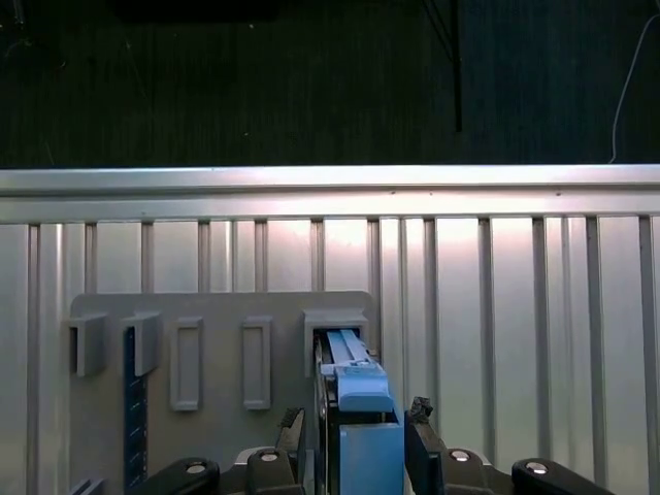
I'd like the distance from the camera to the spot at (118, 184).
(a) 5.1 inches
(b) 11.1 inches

b

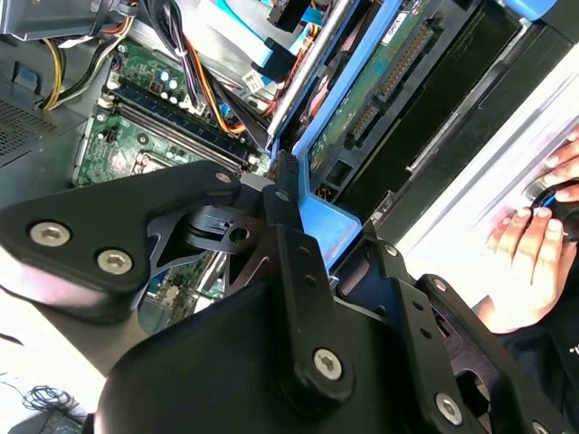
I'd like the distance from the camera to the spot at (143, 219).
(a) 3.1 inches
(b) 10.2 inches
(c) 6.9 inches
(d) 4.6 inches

a

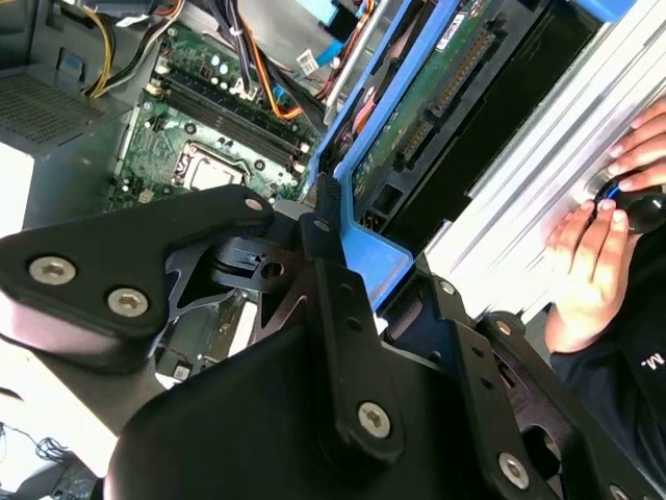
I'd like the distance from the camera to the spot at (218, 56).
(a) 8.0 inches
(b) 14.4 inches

b

